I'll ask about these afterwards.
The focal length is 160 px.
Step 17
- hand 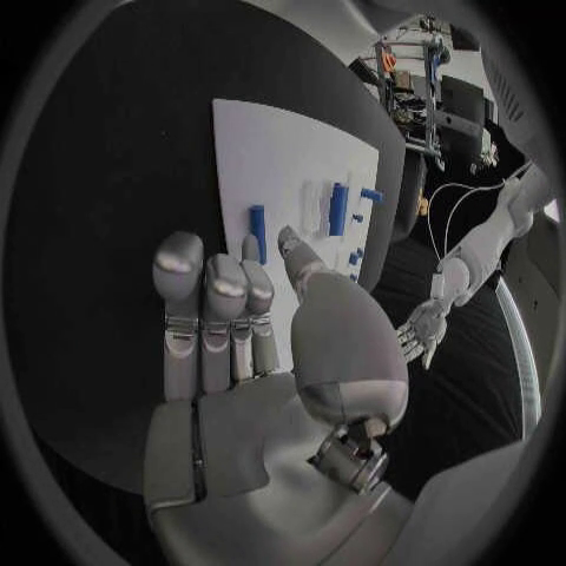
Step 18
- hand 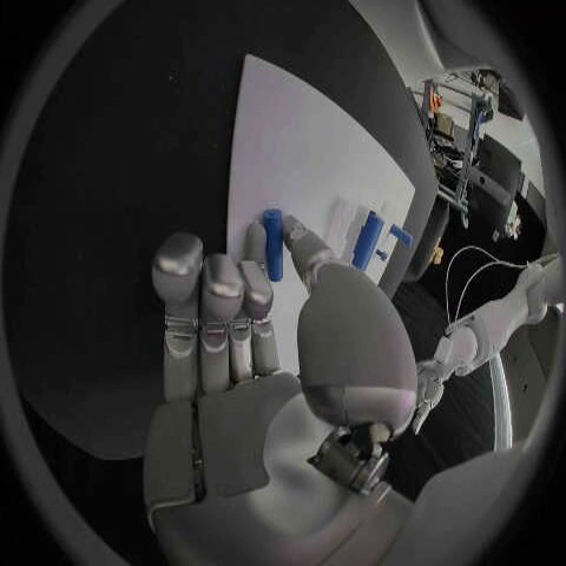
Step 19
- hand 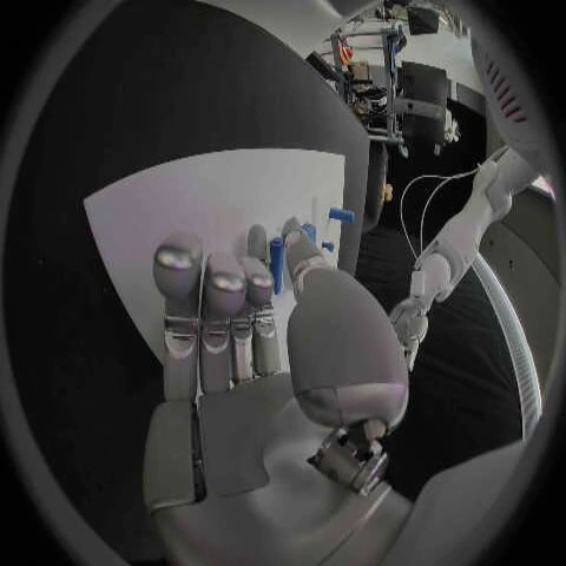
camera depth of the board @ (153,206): 0.074 m.
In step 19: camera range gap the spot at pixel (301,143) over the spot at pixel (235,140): 0.063 m.
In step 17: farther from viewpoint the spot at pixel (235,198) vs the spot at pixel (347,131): The spot at pixel (347,131).
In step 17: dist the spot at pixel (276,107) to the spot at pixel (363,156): 0.224 m.
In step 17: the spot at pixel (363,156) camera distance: 0.254 m.
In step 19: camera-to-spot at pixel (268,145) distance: 0.130 m.
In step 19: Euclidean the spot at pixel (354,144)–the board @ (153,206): 0.466 m.
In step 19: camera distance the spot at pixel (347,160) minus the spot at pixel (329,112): 0.109 m.
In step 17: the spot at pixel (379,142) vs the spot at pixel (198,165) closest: The spot at pixel (198,165).
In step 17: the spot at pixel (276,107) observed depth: 0.125 m.
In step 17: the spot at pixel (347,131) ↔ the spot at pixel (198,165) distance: 0.236 m.
